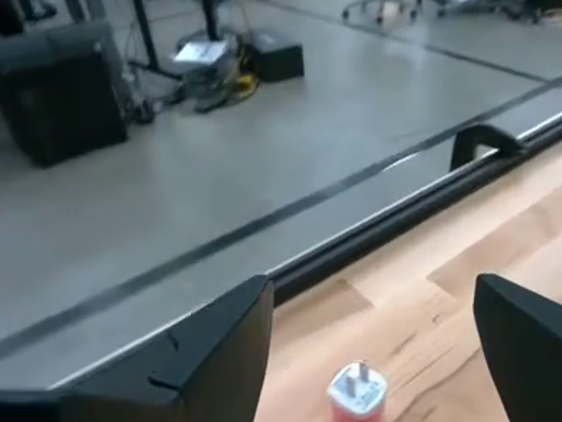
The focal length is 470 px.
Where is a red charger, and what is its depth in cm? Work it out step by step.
Location: (356, 392)
Edges: (328, 396), (384, 406)
Size in pixels = √((384 − 328)² + (406 − 396)²) = 57 px
Physical size ≈ 3.2 cm
Depth = focal length × physical size ÷ size in pixels = 470 × 3.2 ÷ 57 = 26.4 cm
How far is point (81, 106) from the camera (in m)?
2.40
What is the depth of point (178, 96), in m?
3.00
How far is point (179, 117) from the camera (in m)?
2.75
